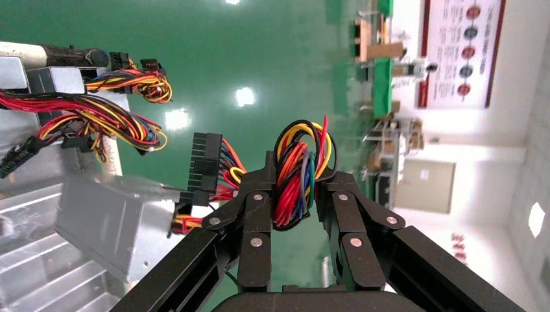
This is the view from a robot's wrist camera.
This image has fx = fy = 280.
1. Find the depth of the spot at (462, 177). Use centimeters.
It's about 1009.1 centimeters away.
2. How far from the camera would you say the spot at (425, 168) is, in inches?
412.3 inches, roughly.
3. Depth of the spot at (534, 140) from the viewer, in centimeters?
Roughly 828.8 centimeters from the viewpoint.
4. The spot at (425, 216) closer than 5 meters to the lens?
No
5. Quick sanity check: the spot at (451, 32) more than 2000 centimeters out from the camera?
No
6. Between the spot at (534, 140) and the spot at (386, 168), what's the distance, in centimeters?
I'd say 426.1 centimeters.
